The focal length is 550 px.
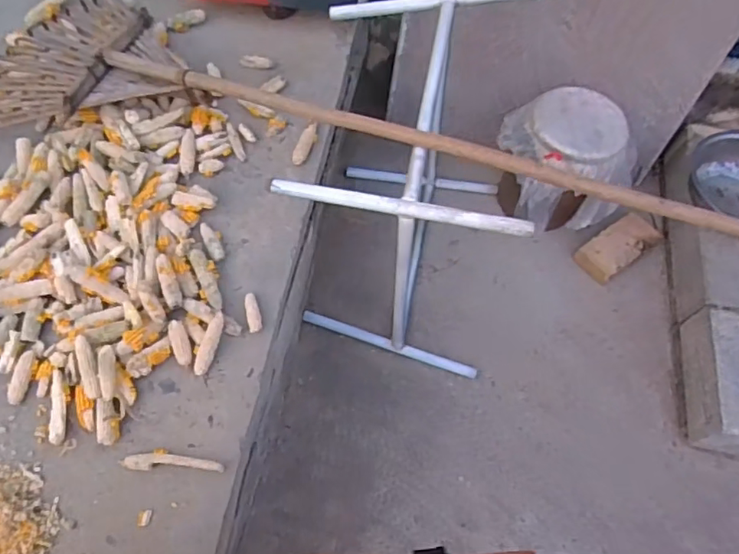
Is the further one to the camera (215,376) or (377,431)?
(377,431)

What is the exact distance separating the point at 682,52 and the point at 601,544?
1.13 metres

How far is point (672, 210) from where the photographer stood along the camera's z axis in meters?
0.84

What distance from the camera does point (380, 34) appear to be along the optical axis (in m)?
1.54

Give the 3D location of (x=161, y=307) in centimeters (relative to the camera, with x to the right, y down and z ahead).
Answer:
(-38.0, 5.7, 98.6)

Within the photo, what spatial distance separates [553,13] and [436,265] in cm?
64.5

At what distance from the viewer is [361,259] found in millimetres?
1466

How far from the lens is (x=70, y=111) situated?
1.10m

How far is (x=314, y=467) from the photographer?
1.19 metres

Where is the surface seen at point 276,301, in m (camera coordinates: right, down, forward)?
(-0.178, 0.048, 1.039)

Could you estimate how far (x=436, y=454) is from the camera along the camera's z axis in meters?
1.24

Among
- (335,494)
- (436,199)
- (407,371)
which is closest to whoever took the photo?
(335,494)

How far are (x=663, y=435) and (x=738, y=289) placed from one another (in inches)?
15.12

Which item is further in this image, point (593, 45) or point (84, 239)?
point (593, 45)

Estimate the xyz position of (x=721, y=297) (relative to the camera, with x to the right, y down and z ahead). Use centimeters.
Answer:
(81.9, 5.2, 132.7)

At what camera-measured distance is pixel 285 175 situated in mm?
1169

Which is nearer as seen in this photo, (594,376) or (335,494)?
(335,494)

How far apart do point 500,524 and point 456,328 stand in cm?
48.4

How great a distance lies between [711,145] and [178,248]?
1.27m

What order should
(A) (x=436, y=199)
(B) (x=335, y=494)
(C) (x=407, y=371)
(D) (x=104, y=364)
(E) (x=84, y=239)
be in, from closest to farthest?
1. (D) (x=104, y=364)
2. (E) (x=84, y=239)
3. (B) (x=335, y=494)
4. (C) (x=407, y=371)
5. (A) (x=436, y=199)

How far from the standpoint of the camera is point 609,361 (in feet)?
4.55

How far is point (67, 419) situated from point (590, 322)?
1.21 meters

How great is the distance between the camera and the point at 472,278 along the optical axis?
1.48 m
